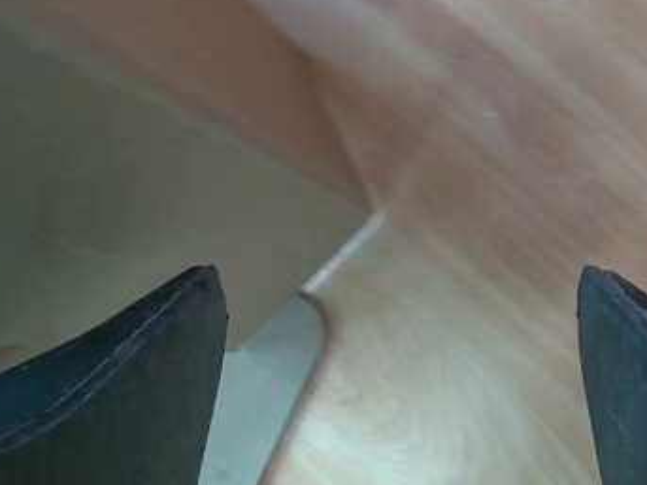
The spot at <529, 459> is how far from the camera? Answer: 23.1 cm.
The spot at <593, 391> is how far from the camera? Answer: 13.3 cm.
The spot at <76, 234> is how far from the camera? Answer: 14.3 cm.
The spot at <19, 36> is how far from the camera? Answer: 9.9 cm.
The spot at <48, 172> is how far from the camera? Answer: 12.4 cm.
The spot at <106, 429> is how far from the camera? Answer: 9.7 cm.
